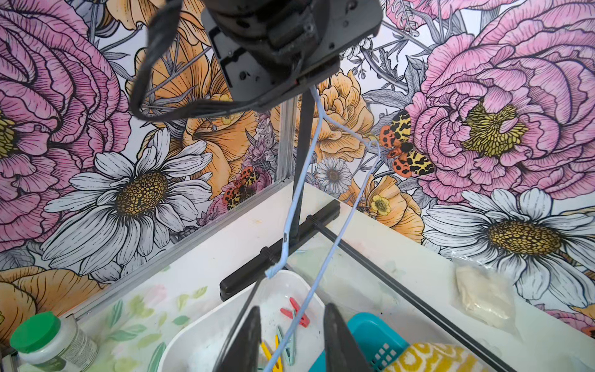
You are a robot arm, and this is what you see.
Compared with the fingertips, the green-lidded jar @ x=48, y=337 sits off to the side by 12 in left.
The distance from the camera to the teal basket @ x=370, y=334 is 12 in.
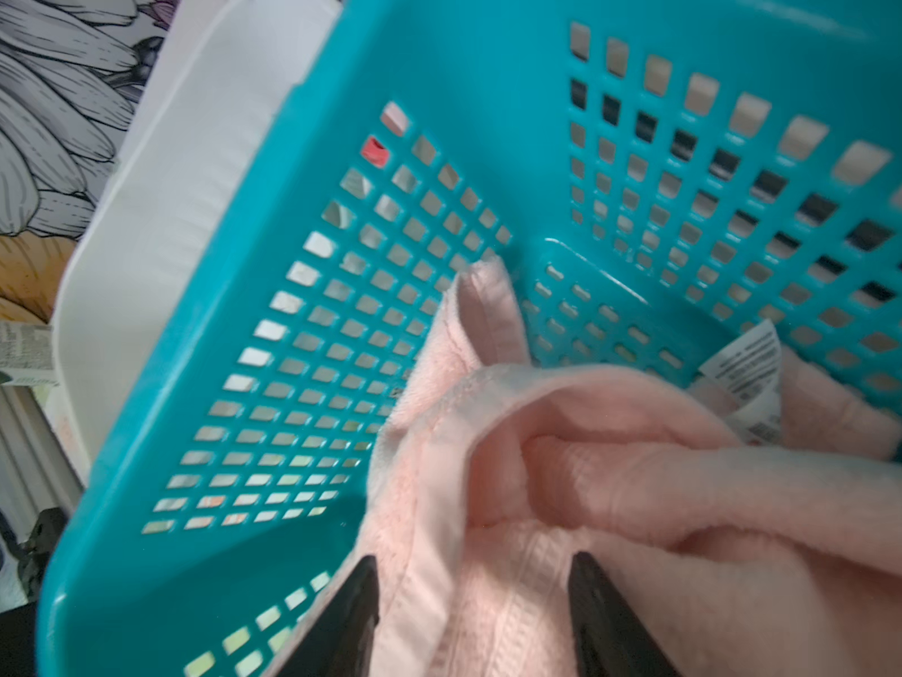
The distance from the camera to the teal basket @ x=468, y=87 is 4 in.
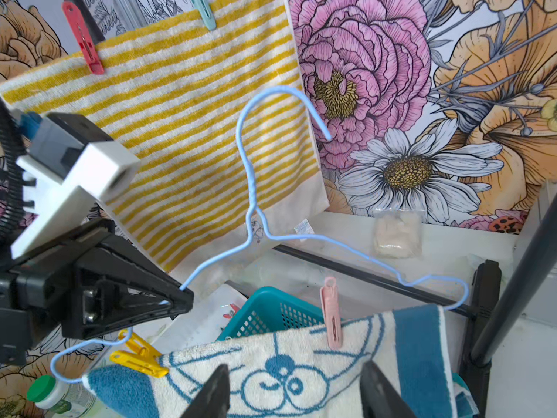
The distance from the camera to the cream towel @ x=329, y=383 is 10 in.
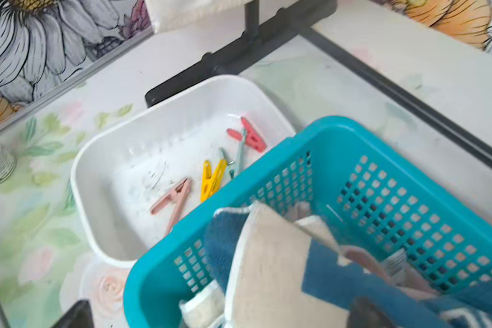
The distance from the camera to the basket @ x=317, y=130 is 13 in.
